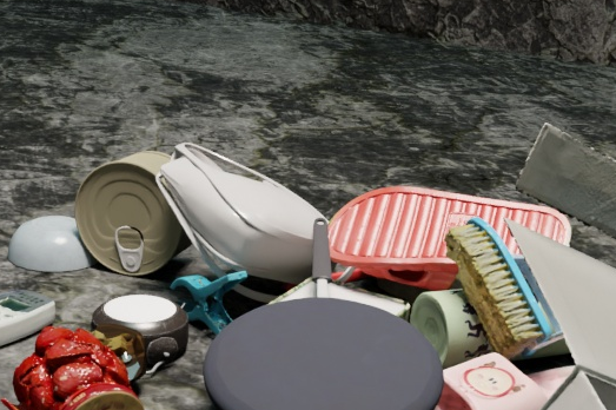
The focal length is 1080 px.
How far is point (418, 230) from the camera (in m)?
1.054
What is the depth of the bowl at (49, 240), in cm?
122.9
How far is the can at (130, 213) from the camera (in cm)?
120.5
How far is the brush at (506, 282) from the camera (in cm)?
98.6
